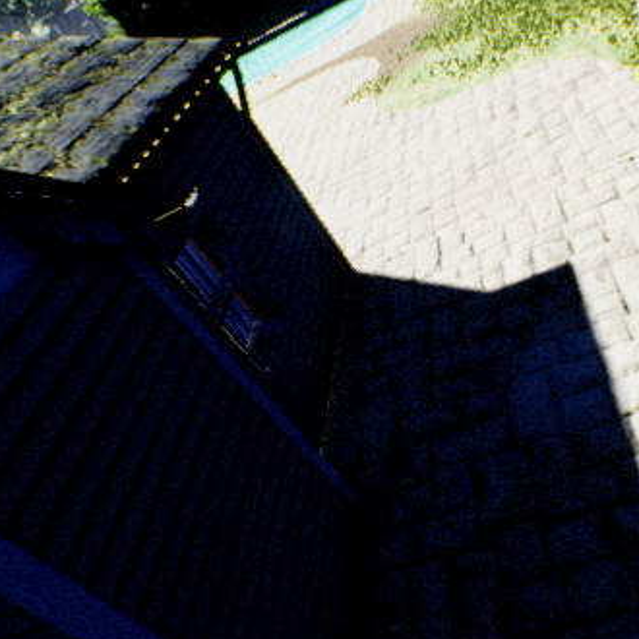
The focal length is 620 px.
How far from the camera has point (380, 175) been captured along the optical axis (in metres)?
11.1

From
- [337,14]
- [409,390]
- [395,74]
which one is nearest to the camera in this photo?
[409,390]

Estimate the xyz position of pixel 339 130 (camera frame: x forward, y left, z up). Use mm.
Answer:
(14297, -543, 4429)

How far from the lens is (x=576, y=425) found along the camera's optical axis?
5053 mm

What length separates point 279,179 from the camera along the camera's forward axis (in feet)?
26.9

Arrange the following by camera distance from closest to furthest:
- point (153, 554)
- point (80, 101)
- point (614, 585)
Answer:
point (153, 554) → point (614, 585) → point (80, 101)

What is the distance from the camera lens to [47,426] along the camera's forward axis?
3.35 meters

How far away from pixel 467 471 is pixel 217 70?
4.79m

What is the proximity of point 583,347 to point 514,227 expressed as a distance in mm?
2508

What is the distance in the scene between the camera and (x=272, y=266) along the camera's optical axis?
7.19m

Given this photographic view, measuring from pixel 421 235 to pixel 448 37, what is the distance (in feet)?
29.9

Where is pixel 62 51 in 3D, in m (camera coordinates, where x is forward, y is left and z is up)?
(6.48, 2.47, 2.68)

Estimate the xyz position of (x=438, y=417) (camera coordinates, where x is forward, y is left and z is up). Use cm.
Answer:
(605, -120, -95)

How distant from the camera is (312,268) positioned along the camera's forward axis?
8.11m

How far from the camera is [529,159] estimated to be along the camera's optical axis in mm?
8643

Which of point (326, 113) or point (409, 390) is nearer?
point (409, 390)

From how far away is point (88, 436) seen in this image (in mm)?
3532

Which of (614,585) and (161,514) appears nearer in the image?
(161,514)

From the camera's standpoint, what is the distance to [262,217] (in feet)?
24.3

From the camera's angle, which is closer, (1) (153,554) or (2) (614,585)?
(1) (153,554)

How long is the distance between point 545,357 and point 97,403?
3.98m

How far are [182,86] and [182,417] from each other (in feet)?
12.0

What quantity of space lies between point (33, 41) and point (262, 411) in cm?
450
